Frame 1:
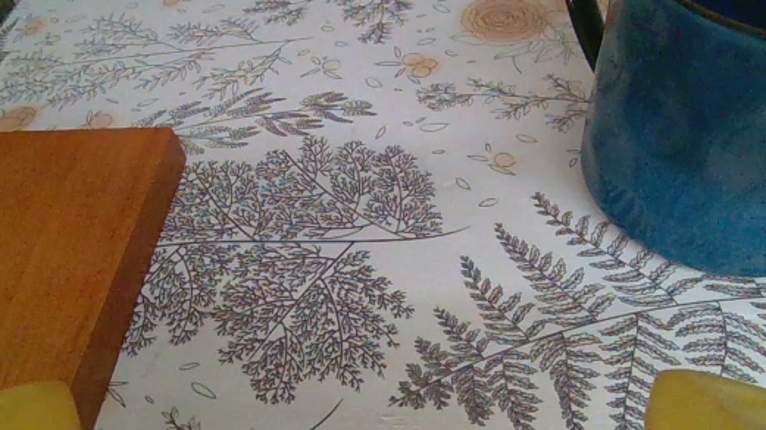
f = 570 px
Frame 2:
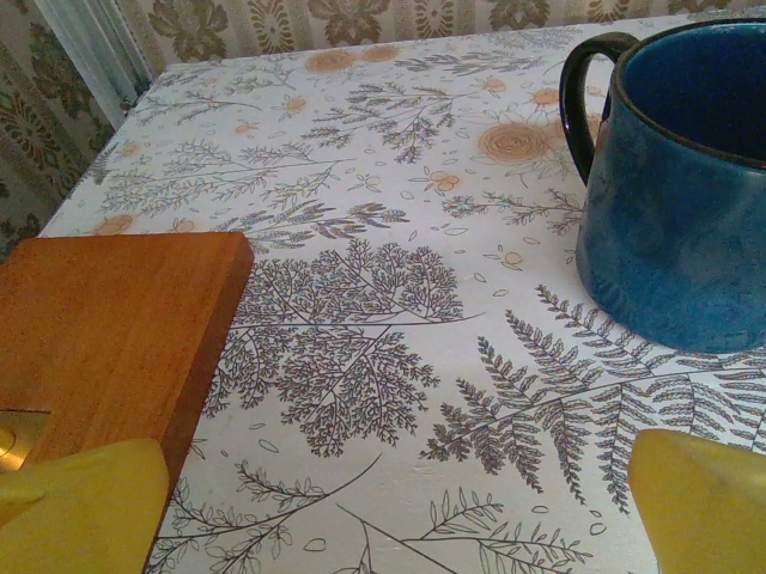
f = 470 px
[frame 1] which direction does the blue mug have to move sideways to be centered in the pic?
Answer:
Left
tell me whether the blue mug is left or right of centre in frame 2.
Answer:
Right
